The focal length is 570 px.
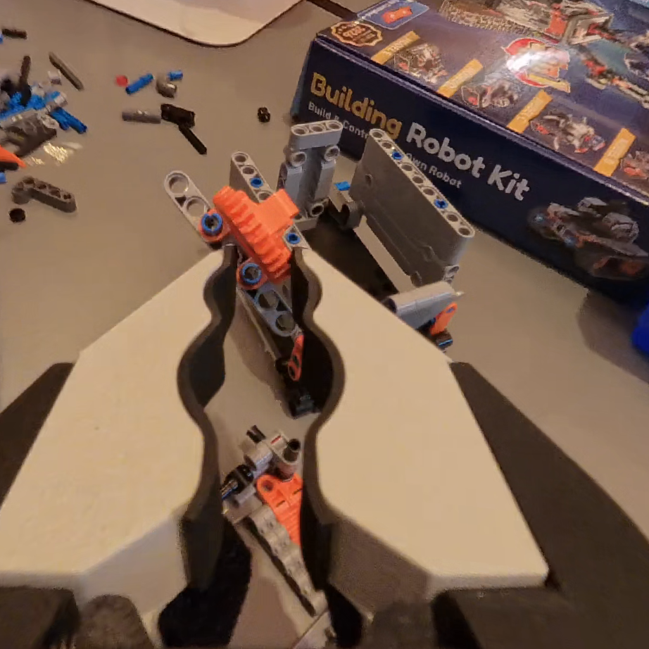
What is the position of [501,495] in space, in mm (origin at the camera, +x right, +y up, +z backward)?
(22, -21, -76)

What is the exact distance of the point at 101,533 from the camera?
0.07 m

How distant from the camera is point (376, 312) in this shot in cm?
10.9

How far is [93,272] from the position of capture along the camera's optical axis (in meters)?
0.26

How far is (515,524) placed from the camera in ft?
0.24

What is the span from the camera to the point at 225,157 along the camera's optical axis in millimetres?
337

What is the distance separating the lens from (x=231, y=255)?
130 mm

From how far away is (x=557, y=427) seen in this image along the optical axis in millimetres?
266

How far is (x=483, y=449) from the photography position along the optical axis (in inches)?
3.24

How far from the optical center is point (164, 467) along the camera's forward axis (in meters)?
0.07
